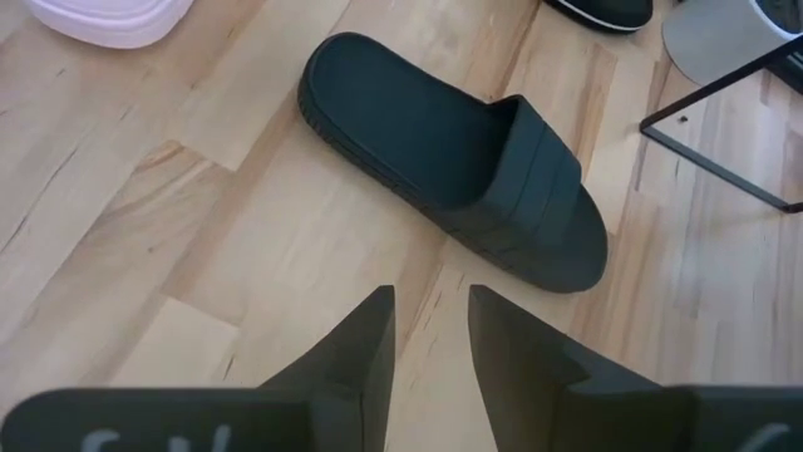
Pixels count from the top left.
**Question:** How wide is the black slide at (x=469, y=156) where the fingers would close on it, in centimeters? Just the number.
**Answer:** 9.4

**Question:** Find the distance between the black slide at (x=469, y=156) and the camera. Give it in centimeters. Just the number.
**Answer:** 26.8

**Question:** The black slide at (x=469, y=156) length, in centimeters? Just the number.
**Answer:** 23.5

